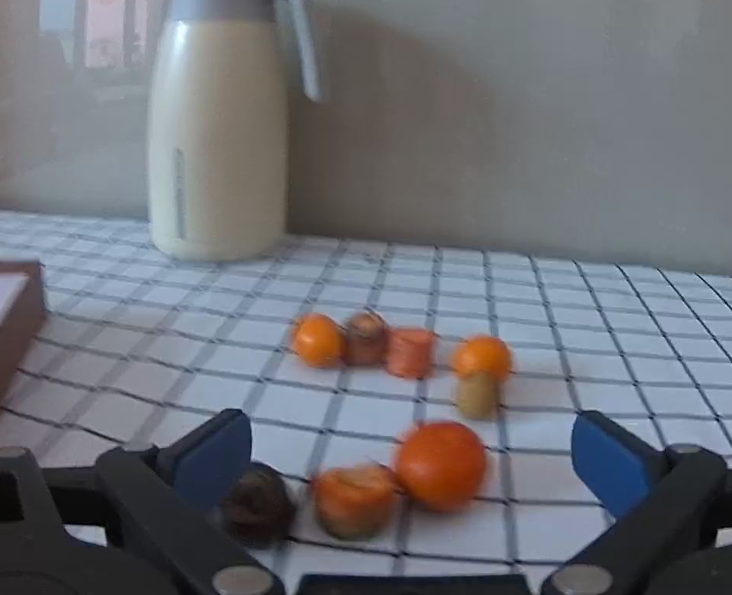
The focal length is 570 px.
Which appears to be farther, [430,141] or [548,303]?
[430,141]

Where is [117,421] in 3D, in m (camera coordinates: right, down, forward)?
(-0.139, 0.069, 0.297)

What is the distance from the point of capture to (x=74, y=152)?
2.093ft

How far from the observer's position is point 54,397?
31.1cm

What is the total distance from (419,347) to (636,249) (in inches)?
13.77

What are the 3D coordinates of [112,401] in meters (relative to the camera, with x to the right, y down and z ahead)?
(-0.151, 0.061, 0.315)

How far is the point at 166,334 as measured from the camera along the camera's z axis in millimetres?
392

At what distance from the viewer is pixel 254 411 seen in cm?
31.9

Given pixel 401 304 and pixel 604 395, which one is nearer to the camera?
pixel 604 395

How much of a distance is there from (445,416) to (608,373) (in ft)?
0.427

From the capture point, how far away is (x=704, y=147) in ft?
1.710

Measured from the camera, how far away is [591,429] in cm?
12.1

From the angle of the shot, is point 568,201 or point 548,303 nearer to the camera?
point 548,303

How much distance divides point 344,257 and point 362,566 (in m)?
0.361

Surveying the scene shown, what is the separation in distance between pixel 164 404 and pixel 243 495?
0.119 m

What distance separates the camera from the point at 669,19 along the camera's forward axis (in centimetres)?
48.1

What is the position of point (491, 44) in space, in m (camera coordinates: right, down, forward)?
(0.121, -0.251, 0.525)

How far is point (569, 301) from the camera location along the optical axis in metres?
0.476

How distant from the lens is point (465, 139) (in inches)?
22.24

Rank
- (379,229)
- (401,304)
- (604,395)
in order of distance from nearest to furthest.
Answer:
(604,395) < (401,304) < (379,229)

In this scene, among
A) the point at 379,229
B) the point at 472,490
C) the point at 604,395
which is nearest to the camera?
the point at 472,490

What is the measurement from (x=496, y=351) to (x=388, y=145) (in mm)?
316

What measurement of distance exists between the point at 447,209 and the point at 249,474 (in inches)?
16.67
